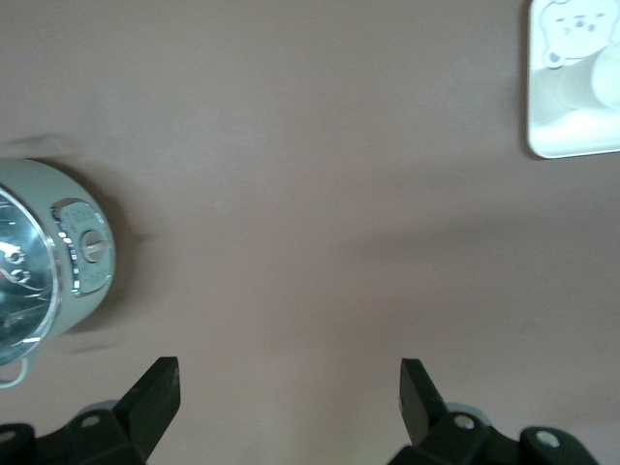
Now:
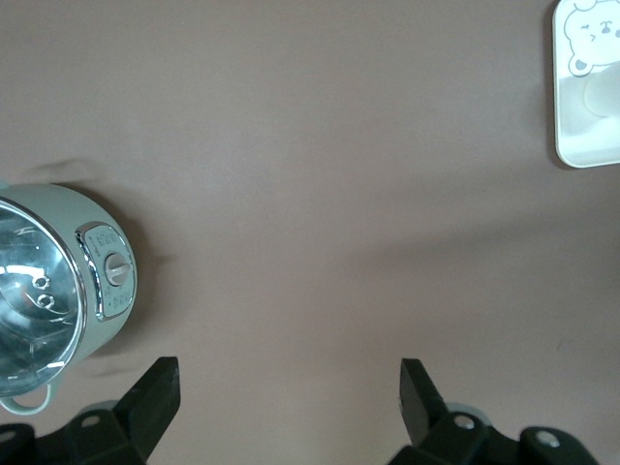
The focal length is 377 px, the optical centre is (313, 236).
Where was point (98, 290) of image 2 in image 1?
[74, 266]
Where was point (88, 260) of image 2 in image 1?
[64, 236]
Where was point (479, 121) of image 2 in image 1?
[455, 109]
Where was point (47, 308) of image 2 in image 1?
[22, 283]
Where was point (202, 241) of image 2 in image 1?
[181, 221]
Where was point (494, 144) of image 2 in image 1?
[469, 133]
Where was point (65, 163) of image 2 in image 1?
[40, 138]
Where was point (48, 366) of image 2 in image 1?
[24, 341]
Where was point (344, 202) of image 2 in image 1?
[322, 186]
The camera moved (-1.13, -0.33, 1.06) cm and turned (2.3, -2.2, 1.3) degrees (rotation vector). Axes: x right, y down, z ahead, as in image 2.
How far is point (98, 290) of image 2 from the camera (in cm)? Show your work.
Match in image 1: (74, 266)
Lens distortion: small
Corrected for the turn = (74, 266) rotated by (-2.3, 2.2, -1.3) degrees = (94, 286)
Disparity in x = 94 - 98 = -4 px, too small to triangulate
Depth ≈ 43.1 cm
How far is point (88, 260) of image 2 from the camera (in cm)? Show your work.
Match in image 1: (64, 236)
Lens distortion: small
Corrected for the turn = (64, 236) rotated by (-2.3, 2.2, -1.3) degrees = (84, 256)
Disparity in x = 84 - 88 = -4 px, too small to triangulate
Depth ≈ 42.4 cm
